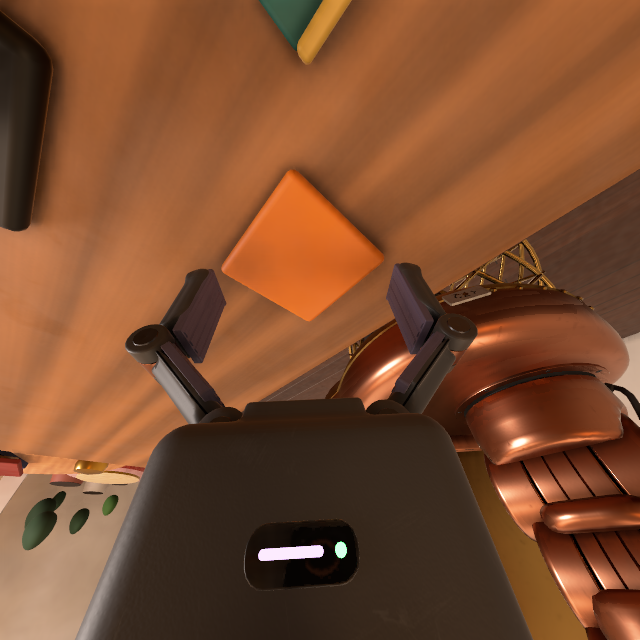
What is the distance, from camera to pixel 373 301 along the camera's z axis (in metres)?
0.180

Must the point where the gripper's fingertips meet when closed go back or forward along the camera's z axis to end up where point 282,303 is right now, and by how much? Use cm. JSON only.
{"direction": "forward", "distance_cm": 3.1}

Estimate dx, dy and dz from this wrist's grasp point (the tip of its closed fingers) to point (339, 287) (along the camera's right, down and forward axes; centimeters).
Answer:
(2.1, -0.1, 2.4)

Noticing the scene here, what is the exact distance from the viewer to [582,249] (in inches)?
43.86

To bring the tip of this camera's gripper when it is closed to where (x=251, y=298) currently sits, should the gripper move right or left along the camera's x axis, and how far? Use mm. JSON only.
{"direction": "left", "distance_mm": 42}

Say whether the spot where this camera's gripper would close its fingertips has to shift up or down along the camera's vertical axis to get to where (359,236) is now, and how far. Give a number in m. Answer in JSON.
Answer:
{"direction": "up", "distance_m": 0.027}

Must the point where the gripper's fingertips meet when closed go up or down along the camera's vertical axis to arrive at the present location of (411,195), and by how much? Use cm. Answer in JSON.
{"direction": "up", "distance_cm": 4.6}

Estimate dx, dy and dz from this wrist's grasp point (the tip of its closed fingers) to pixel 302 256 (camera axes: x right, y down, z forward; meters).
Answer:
(-0.002, -0.017, 0.006)

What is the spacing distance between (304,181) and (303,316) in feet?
0.296

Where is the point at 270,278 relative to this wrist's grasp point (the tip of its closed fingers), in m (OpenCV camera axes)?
(-0.024, -0.006, 0.016)

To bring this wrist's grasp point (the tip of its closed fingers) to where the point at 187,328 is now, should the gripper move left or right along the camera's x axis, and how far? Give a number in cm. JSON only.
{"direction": "left", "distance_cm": 4.7}

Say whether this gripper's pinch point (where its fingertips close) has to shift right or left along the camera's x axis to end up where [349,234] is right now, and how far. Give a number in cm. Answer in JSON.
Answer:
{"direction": "right", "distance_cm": 2.5}

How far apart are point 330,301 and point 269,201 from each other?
7.5 centimetres

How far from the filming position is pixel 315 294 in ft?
0.530

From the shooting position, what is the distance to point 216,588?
0.037m

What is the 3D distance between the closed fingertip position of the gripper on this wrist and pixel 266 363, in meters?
0.125

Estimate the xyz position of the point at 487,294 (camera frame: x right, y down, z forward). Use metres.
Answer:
(0.182, -0.028, 0.255)

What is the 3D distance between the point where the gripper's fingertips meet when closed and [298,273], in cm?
1.7

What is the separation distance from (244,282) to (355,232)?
0.076 meters

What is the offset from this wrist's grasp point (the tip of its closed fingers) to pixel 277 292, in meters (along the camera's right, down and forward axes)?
(-0.021, 0.002, 0.024)
